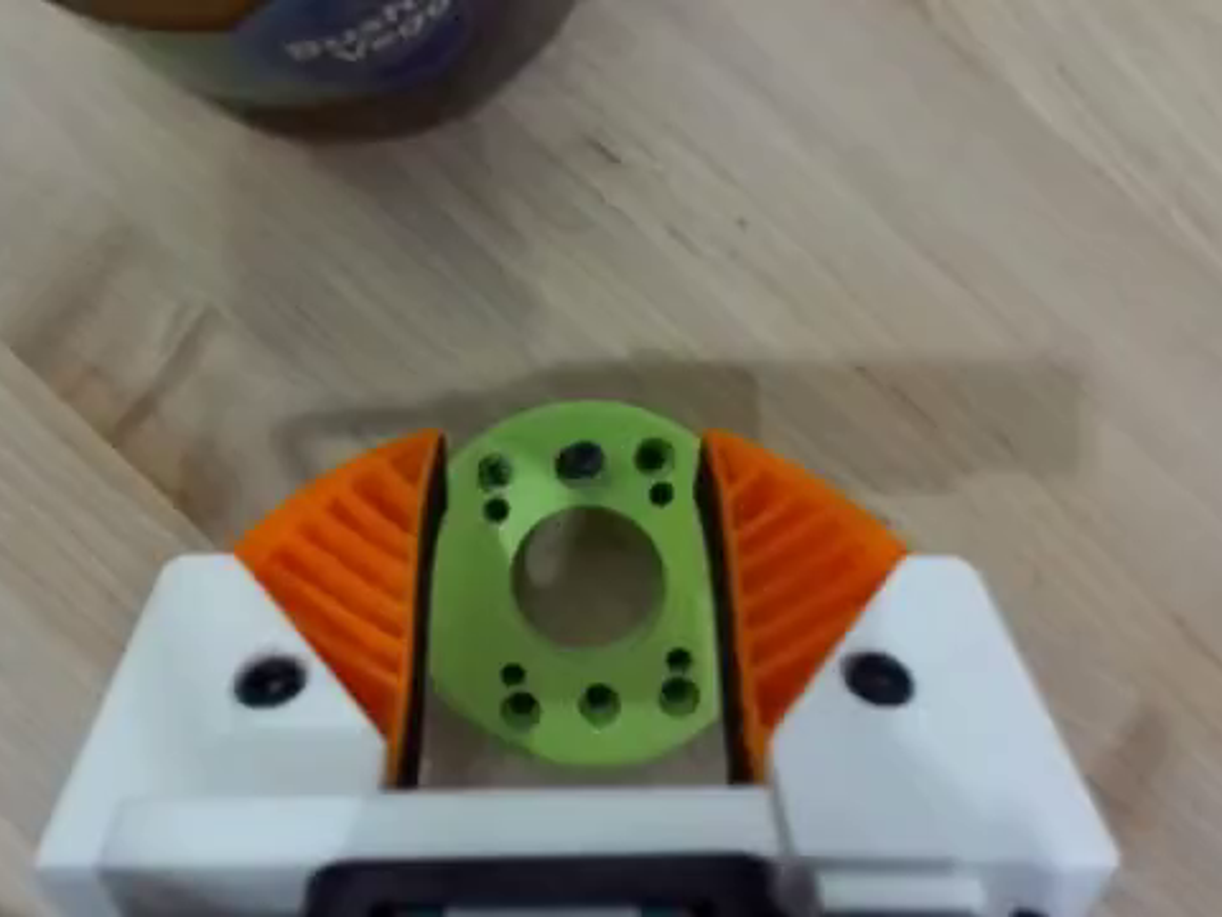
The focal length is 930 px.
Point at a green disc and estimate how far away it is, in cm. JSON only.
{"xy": [599, 704], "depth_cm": 22.7}
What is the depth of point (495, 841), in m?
0.11
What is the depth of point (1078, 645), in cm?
23.6
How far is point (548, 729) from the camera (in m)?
0.22
